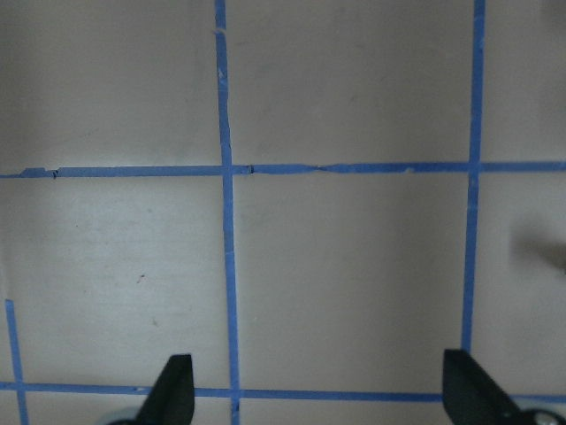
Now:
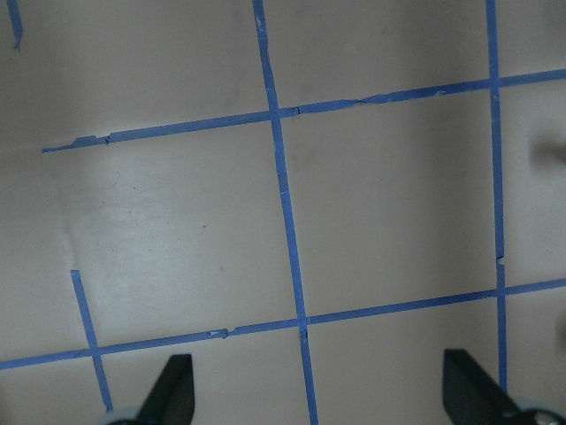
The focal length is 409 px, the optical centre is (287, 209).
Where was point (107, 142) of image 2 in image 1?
[55, 176]
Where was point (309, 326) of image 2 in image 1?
[242, 399]
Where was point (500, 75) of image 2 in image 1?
[482, 159]
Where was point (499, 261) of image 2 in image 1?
hidden
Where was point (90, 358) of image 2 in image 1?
[15, 392]
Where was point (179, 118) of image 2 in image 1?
[129, 161]
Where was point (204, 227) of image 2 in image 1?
[142, 276]
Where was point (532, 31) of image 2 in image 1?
[525, 114]
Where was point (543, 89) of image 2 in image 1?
[532, 180]
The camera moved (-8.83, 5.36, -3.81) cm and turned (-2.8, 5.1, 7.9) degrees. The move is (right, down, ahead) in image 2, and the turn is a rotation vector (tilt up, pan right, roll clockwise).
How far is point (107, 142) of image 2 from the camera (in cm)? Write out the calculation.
Match in image 1: (55, 176)
Lens distortion: small
With the camera's turn undone = (55, 176) rotated by (2.8, -5.1, -7.9) degrees = (-1, 190)
Disparity in x = -1 − 107 = -108 px
Pixels from centre = -1 − 287 = -288 px
Depth = (focal length × move right − pixels from centre × move ahead) ÷ disparity = (409 × (-8.83) − (-288) × (-3.81)) ÷ (-108) = (-3611.47 − 1097.28) ÷ (-108) = -4708.75 ÷ (-108) = 43.6 cm
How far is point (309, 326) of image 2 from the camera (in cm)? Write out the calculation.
Match in image 1: (242, 399)
Lens distortion: small
With the camera's turn undone = (242, 399) rotated by (2.8, -5.1, -7.9) degrees = (231, 384)
Disparity in x = 231 − 309 = -78 px
Pixels from centre = 231 − 287 = -56 px
Depth = (focal length × move right − pixels from centre × move ahead) ÷ disparity = (409 × (-8.83) − (-56) × (-3.81)) ÷ (-78) = (-3611.47 − 213.36) ÷ (-78) = -3824.83 ÷ (-78) = 49.0 cm
